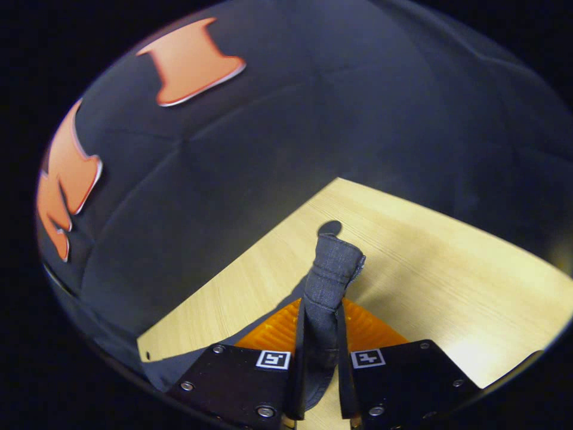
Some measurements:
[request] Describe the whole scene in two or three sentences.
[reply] A gripper with black and orange parts holds a piece of dark grey fabric over a light wood-grain surface. Behind it is a large expanse of dark material with orange letter-like shapes on it. The view is rounded and dark at the corners, as from a wide-angle lens.
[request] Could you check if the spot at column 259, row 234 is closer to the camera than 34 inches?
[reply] yes
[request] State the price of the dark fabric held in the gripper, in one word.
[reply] Unknown
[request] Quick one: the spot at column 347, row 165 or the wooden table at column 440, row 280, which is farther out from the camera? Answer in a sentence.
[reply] Checking the wooden table at column 440, row 280 against the spot at column 347, row 165, the farther from the camera turns out to be the spot at column 347, row 165.
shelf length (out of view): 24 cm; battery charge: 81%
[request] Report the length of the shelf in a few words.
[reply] 24 cm
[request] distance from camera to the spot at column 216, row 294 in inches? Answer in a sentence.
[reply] In camera coordinates, the spot at column 216, row 294 has a depth of 16.0 inches.
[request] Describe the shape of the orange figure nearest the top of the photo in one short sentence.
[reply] It is shaped like a capital letter I, with wide ends and a narrower middle.
